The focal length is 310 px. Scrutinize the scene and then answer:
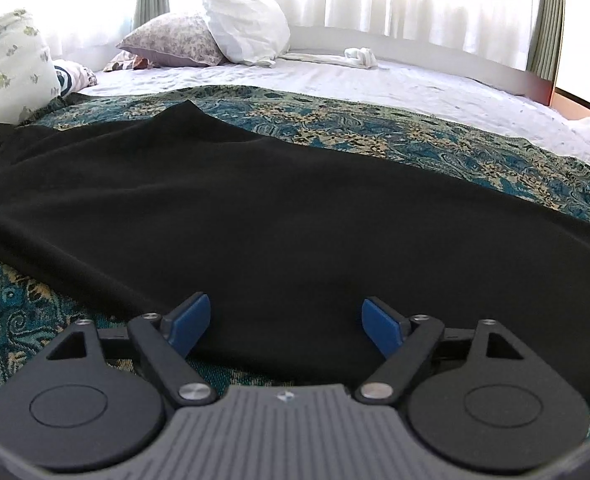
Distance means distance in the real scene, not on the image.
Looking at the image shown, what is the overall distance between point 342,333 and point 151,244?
0.128 m

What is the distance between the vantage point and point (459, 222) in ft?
0.738

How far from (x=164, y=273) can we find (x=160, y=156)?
0.164 metres

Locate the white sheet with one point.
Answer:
(375, 81)

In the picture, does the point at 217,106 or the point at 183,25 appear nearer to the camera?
the point at 217,106

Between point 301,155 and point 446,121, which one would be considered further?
point 446,121

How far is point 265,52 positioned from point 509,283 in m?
1.050

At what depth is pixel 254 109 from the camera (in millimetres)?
452

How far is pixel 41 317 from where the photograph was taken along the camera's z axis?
0.136 meters

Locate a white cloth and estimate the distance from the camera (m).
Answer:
(360, 57), 1.047 m

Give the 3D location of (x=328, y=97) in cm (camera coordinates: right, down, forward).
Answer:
(6.6, -27.7, 56.5)

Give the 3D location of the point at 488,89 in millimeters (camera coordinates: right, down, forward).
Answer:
(904, -679, 1118)

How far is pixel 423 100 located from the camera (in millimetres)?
648

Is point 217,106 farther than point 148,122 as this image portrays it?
Yes

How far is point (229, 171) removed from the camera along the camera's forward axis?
257mm

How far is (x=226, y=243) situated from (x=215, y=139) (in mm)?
168

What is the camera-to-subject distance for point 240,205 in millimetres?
220

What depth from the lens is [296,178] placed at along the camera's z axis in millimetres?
254

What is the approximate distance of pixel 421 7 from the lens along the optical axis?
117.5 cm
